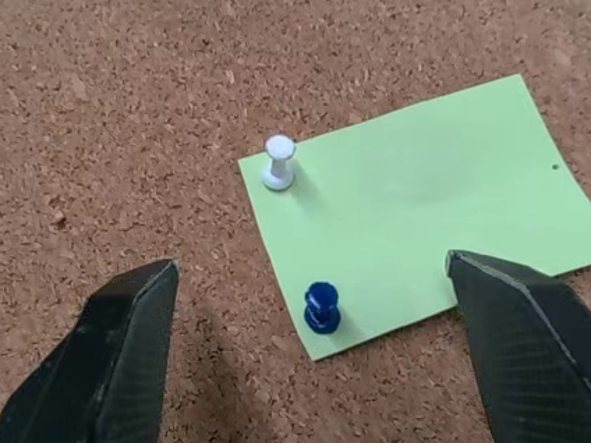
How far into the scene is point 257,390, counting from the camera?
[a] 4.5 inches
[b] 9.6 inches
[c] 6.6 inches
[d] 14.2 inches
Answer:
a
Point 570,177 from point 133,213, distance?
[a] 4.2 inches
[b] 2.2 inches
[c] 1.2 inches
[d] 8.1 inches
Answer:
a
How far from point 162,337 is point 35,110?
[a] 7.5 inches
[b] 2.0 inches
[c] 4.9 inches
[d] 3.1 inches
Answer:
d
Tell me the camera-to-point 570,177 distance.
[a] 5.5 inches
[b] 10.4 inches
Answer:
a
